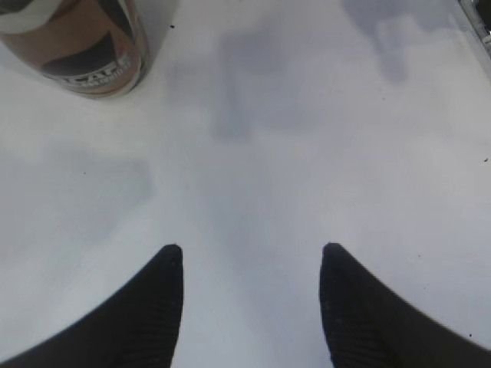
Specify the displacement of the fingertips to the brown-labelled plastic coffee bottle at pixel 77,46, resolved along the gripper's left-right, up-down and forward-back axes.
Left 0.066 m, then up 0.065 m, then forward 0.050 m
